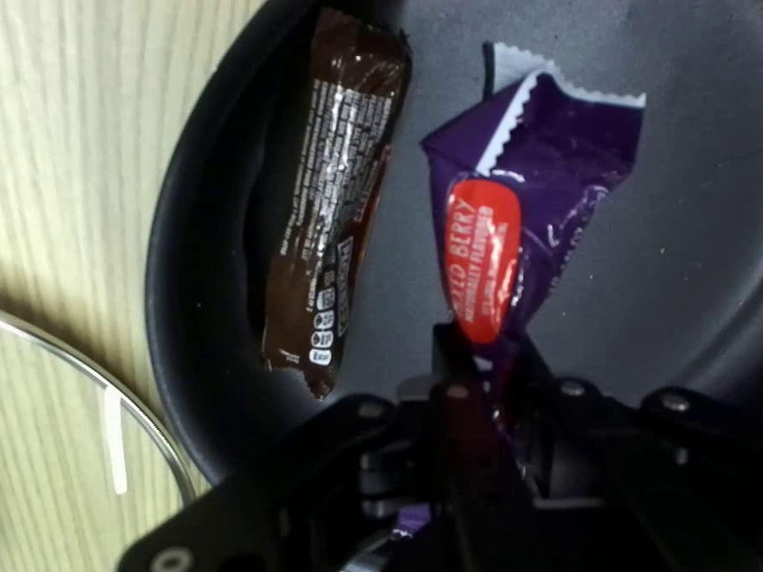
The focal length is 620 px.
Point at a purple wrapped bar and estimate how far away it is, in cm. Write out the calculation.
Position in the image: (539, 160)
Edge pixels: (427, 162), (573, 248)
Apparent span = √((573 - 427)² + (248 - 162)²) = 169 px
Real span ≈ 3.8 cm
Depth = focal length × real span / apparent span = 620 × 3.8 / 169 = 13.9 cm
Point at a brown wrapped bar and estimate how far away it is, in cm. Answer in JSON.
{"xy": [333, 212], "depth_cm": 19.9}
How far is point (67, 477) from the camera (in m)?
0.303
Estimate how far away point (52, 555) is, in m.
0.334
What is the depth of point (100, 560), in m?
0.341
